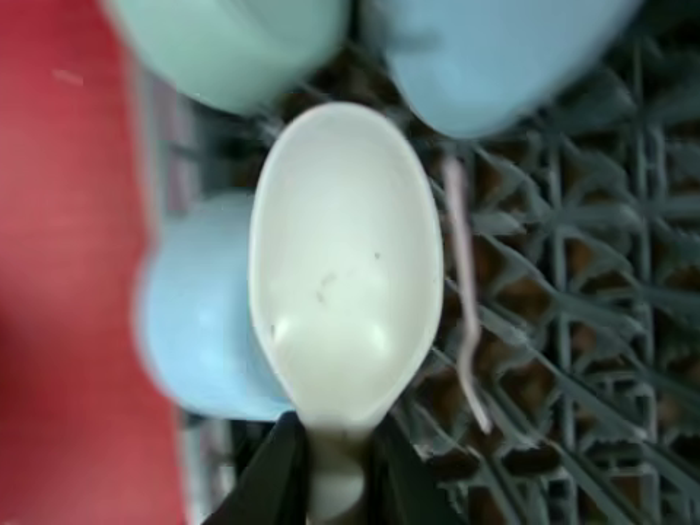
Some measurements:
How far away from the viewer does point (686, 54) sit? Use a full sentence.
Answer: The distance from the camera to point (686, 54) is 28.3 cm.
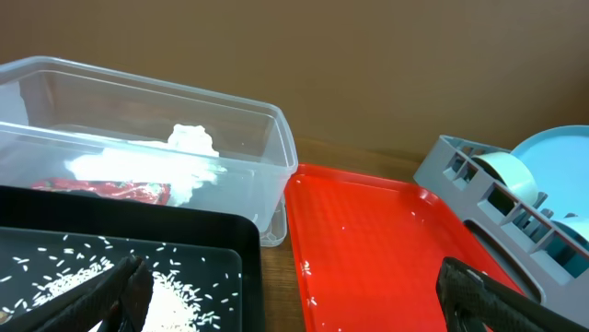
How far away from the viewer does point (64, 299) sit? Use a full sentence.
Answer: The distance from the camera to point (64, 299) is 6.5 cm.
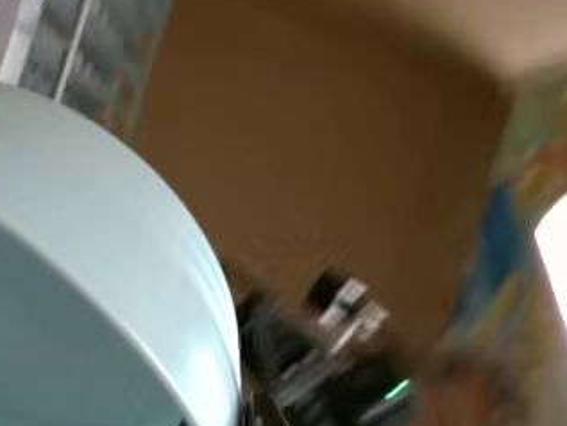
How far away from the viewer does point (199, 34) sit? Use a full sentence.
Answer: The distance from the camera to point (199, 34) is 105.5 cm.
